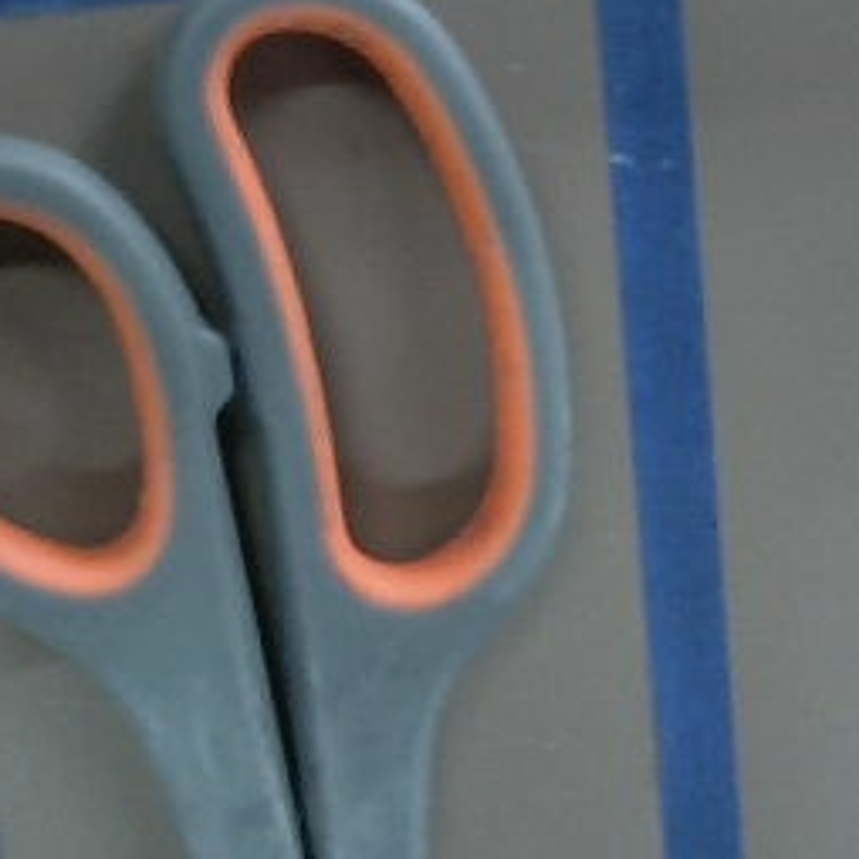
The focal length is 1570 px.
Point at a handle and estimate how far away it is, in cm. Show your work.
Pixel: (380, 630)
Endpoints: (254, 463), (566, 399)
Apparent size = √((566 - 254)² + (463 - 399)²) = 318 px
Actual size ≈ 3.6 cm
Depth = focal length · actual size / apparent size = 1570 · 3.6 / 318 = 17.8 cm
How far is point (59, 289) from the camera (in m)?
0.17
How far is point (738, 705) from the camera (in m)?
0.19
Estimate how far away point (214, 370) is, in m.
0.16
